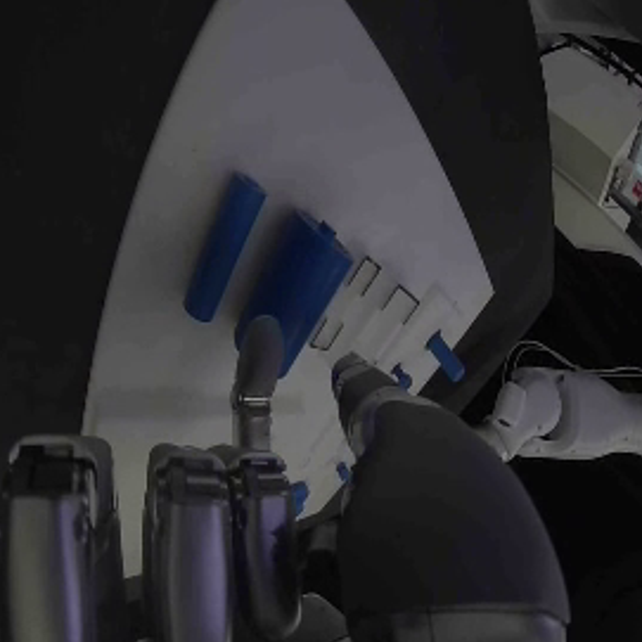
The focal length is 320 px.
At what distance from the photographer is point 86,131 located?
0.083m

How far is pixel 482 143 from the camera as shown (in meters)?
0.208

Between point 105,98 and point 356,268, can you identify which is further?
point 356,268

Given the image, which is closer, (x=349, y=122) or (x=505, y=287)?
(x=349, y=122)

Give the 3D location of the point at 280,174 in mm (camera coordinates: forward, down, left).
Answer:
(135, -51, 16)

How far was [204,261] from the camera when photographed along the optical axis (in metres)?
0.124

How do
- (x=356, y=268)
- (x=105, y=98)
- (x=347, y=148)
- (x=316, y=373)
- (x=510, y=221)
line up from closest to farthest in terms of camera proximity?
(x=105, y=98), (x=347, y=148), (x=356, y=268), (x=316, y=373), (x=510, y=221)

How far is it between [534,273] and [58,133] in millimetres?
571

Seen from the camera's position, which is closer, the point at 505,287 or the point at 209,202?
the point at 209,202

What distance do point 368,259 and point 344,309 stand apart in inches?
1.12

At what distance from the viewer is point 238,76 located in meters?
0.103

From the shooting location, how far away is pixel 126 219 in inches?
4.14

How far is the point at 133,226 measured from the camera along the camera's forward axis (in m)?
0.107

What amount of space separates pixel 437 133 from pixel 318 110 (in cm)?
8.7

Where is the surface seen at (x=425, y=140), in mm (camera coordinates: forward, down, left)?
(176, -86, -60)

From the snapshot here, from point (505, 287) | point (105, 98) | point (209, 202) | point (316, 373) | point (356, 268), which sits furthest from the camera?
point (505, 287)

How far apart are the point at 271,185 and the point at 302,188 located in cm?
1.6

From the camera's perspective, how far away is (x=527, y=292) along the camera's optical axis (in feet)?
1.613

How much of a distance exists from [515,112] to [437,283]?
0.132 m

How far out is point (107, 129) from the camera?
87mm

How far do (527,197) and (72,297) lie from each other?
1.250ft

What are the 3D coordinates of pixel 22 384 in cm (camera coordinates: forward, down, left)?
(10.2, 1.5, 13.2)

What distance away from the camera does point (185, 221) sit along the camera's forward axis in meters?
0.120
